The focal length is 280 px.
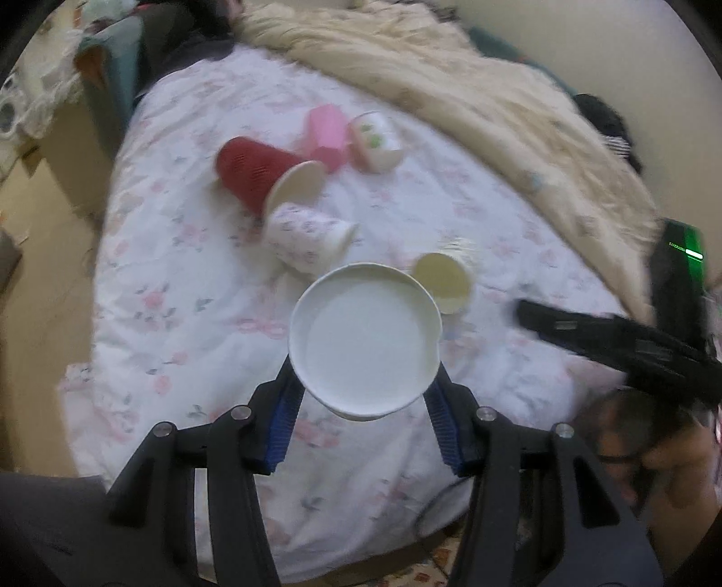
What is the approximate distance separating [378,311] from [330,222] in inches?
6.54

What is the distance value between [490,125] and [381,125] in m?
0.26

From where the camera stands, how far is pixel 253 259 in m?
0.27

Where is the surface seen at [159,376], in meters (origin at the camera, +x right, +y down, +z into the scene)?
(-0.176, 0.076, 0.186)

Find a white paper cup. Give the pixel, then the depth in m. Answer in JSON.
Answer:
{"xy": [364, 339], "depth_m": 0.086}

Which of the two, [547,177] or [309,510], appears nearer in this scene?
[309,510]

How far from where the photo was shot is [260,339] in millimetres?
237

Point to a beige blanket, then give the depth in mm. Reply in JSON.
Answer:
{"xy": [451, 90], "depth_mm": 463}

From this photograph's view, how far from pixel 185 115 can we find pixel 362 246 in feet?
1.26

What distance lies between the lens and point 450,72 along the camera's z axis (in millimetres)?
602

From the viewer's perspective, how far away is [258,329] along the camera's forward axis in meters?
0.24

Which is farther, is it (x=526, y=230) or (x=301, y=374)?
(x=526, y=230)

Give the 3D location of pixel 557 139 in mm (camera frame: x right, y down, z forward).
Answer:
(509, -394, 516)

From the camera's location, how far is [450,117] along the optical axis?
0.44 metres

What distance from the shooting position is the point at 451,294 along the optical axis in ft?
0.92

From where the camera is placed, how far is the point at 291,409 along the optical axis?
93mm

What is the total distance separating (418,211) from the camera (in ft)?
1.22

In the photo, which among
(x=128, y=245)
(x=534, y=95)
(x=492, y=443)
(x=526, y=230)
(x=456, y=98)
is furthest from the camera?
(x=534, y=95)

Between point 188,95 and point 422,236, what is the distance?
0.50 metres
